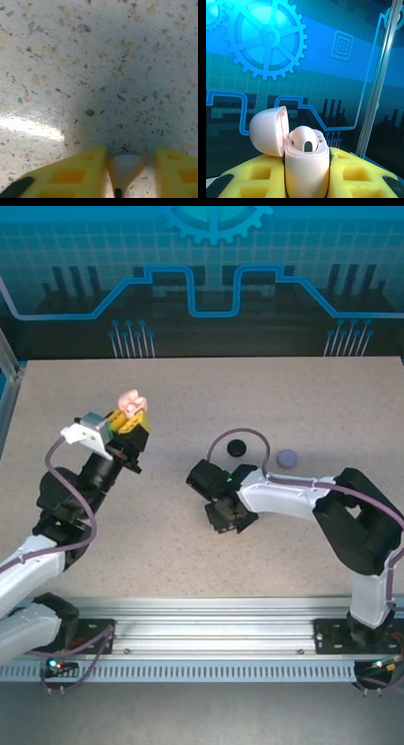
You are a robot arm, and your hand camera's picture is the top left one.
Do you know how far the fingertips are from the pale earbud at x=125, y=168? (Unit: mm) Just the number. 8
